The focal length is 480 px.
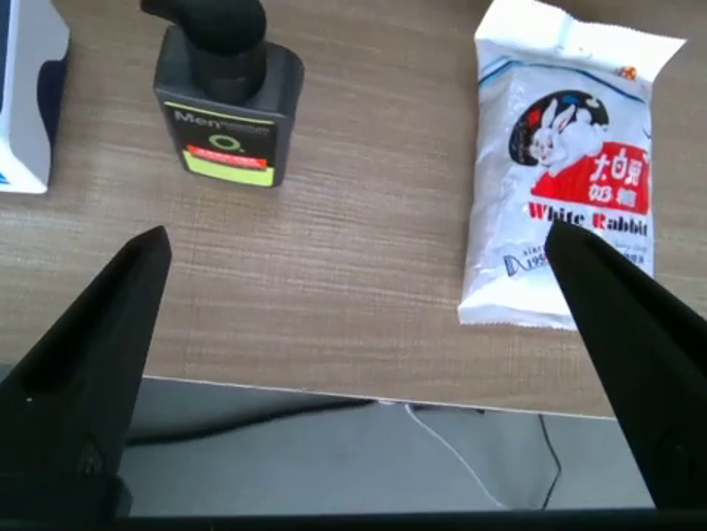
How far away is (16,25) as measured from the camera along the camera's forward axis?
0.754ft

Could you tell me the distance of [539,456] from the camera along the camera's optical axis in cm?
114.1

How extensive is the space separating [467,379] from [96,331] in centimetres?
26.4

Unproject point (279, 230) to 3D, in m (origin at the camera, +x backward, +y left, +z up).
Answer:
(-0.302, 0.047, 0.022)

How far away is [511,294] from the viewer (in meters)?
0.30

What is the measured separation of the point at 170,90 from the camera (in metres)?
0.20

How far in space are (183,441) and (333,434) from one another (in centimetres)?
32.2

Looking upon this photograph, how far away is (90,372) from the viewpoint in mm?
75

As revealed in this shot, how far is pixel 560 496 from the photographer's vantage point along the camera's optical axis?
1134 millimetres

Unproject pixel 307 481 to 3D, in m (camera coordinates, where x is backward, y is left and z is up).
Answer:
(-1.033, 0.101, -0.465)

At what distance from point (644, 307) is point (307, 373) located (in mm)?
222

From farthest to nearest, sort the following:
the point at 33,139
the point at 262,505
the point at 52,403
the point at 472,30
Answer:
the point at 262,505
the point at 472,30
the point at 33,139
the point at 52,403

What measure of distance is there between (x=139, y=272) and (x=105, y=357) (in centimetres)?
2.3

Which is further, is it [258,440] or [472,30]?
[258,440]

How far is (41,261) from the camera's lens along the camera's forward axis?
269 mm

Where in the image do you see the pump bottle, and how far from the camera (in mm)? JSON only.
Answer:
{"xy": [220, 127], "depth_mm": 222}

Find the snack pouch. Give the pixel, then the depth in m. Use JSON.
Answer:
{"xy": [563, 177], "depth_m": 0.312}

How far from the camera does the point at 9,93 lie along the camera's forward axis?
22.8 centimetres

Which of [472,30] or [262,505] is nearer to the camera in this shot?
[472,30]
